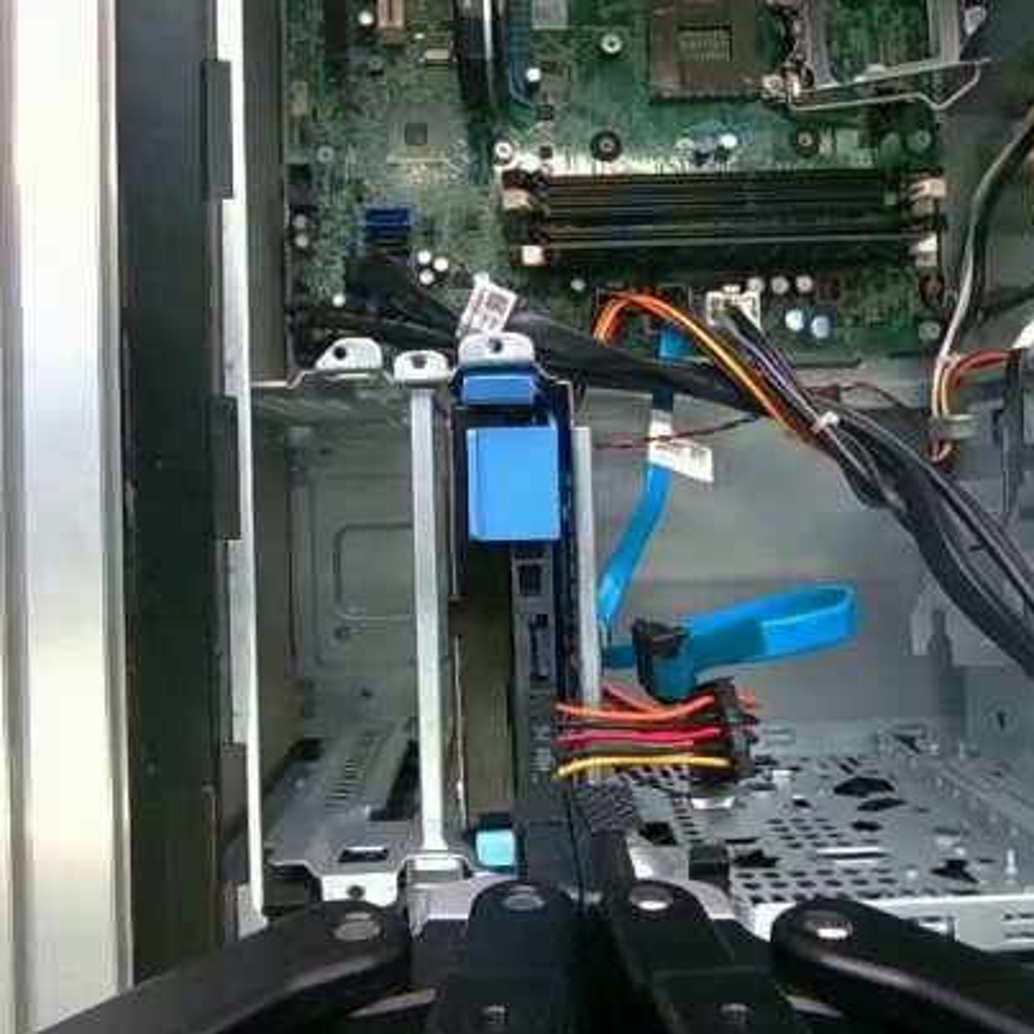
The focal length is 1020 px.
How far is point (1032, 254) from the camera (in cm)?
38.7
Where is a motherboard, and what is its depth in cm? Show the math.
Location: (607, 52)
Endpoints: (290, 88), (953, 88)
Apparent size = 953 - 290 = 663 px
Physical size: about 24.2 cm
Depth = focal length * physical size / apparent size = 1020 * 24.2 / 663 = 37.2 cm
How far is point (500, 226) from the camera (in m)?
0.378
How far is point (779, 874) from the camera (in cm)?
26.4
